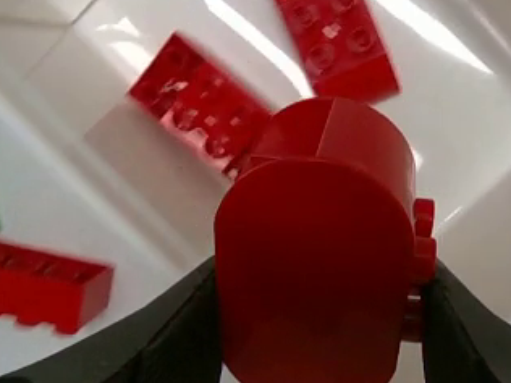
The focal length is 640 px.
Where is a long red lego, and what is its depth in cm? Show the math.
Location: (186, 94)
Edges: (177, 136), (227, 75)
Span in pixels = √((227 - 177)² + (136 - 75)²) = 79 px
True span ≈ 3.0 cm
Distance from the camera = focal length × true span / span in pixels = 640 × 3.0 / 79 = 24.3 cm
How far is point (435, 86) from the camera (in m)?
0.256
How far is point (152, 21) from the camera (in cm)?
25.4
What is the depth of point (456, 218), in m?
0.264
